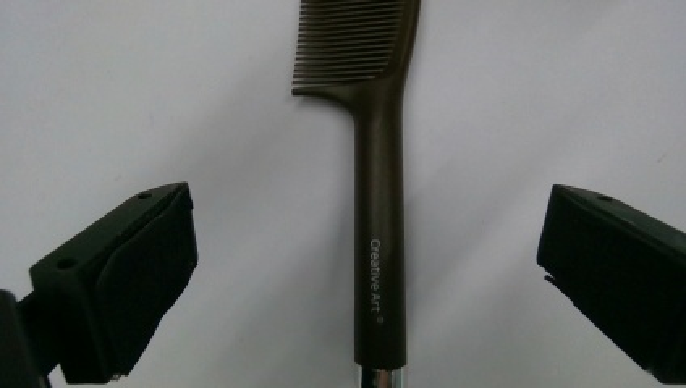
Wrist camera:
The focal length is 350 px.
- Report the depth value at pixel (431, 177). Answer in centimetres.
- Around 14.4 centimetres.
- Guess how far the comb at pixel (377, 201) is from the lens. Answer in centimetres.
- 12.9 centimetres.
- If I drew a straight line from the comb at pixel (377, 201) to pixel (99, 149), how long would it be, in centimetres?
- About 12.7 centimetres, straight-line.
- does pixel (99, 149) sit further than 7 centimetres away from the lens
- yes
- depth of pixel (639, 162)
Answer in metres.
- Looks like 0.138 metres.
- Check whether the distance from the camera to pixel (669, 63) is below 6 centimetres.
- no
